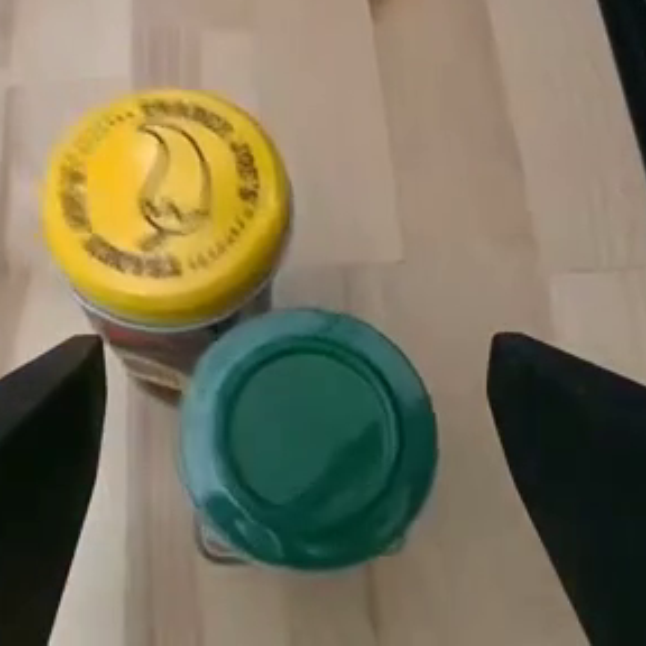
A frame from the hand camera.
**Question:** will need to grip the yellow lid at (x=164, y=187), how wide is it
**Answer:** 4.7 centimeters or so.

